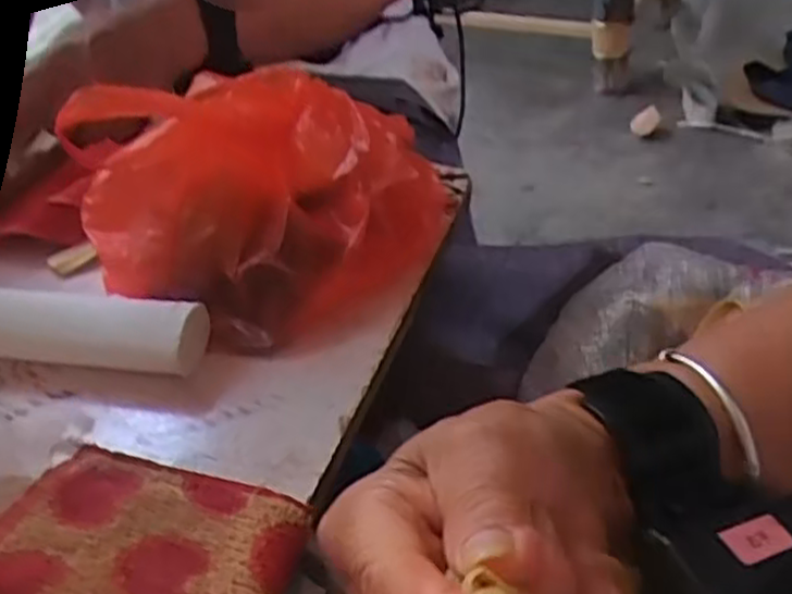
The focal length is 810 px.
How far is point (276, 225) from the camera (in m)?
0.398
